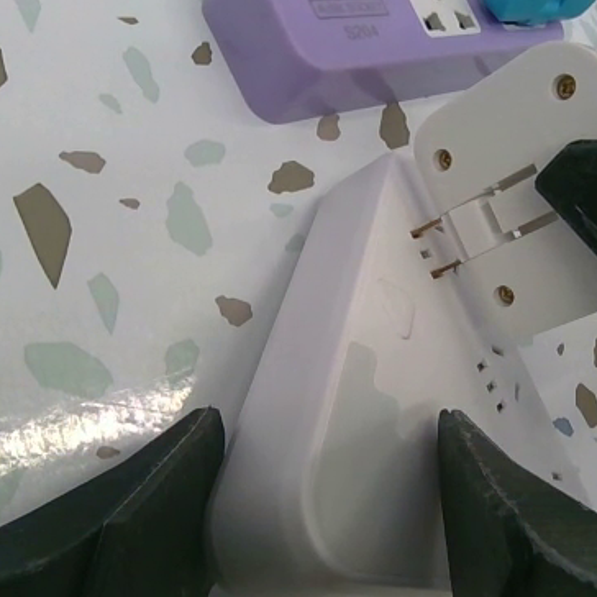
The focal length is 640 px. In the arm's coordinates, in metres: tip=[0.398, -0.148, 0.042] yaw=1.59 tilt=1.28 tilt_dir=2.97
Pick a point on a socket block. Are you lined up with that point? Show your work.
Socket block: pixel (353, 378)
Where the gripper would land, going straight down: (327, 422)
Error right in the image: about -0.002 m
Error up in the image: about 0.006 m
Image right, in the arm's axes = (cos(yaw), sin(yaw)) = (cos(1.59), sin(1.59)) = (-0.019, 1.000)
Image up, in the arm's axes = (-sin(yaw), cos(yaw)) = (-1.000, -0.019)
Move = error right * image right + error up * image up = -0.002 * (-0.019, 1.000) + 0.006 * (-1.000, -0.019) = (-0.006, -0.002) m
Target = tip + move = (0.398, -0.148) + (-0.006, -0.002) = (0.392, -0.150) m
Length of the move = sqrt((-0.006)^2 + (-0.002)^2) = 0.006 m
Lined up (within 0.02 m)? 0.006 < 0.02, so yes
